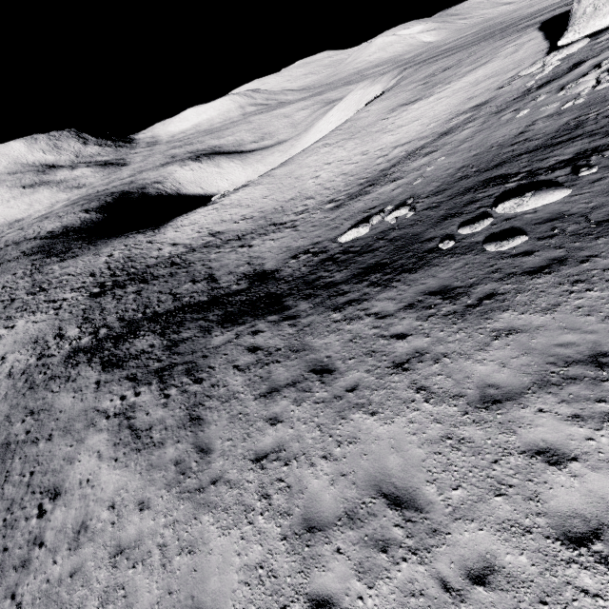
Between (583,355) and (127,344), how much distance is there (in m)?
21.8

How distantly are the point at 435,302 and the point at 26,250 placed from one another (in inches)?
3120

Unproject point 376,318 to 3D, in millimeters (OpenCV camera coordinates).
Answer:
(2273, 436, 9633)

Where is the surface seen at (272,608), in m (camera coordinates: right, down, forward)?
(-0.53, 5.04, 5.04)

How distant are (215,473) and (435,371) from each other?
6.11 m

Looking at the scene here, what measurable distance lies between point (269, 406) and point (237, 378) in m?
2.58

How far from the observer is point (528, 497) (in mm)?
4449

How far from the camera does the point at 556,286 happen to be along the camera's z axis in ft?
22.8

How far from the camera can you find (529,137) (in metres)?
15.7

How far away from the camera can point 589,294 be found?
6.38 m

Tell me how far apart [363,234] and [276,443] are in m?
13.0

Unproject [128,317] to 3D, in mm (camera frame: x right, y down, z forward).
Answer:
(-13874, 1015, 24062)

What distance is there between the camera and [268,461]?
7.35 m

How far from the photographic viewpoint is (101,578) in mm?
7125

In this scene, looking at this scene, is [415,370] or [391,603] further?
[415,370]

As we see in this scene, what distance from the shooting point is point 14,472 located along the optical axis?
41.6ft

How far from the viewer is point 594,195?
9125 mm

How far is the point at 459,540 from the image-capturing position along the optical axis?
177 inches

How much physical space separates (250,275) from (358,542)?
18349 millimetres

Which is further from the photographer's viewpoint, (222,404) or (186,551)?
(222,404)

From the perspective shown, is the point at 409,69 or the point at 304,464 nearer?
the point at 304,464

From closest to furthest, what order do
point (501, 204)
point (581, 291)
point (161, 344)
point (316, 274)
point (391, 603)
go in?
point (391, 603) < point (581, 291) < point (501, 204) < point (316, 274) < point (161, 344)

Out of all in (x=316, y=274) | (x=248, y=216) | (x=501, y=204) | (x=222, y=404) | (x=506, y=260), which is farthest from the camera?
(x=248, y=216)
